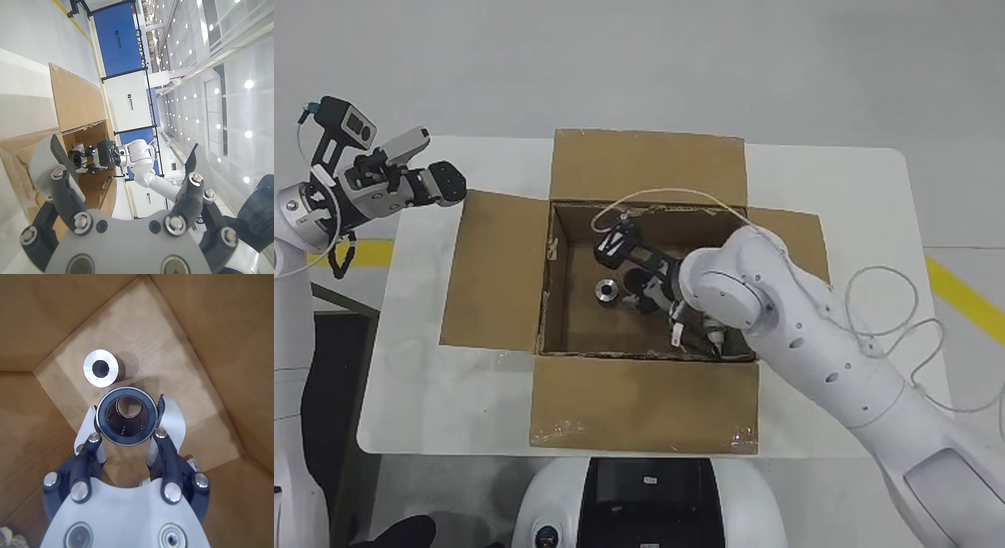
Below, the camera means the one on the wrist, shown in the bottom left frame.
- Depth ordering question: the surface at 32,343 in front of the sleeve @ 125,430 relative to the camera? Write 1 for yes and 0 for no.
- 0
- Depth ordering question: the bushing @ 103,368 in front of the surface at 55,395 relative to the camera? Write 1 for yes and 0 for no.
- 1
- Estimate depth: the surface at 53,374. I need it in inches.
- The surface at 53,374 sits about 7.0 inches away.
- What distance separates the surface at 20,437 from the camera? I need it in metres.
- Close to 0.127 metres.
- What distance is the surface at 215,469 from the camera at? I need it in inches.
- I'd say 7.4 inches.
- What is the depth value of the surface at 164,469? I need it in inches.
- Approximately 2.8 inches.
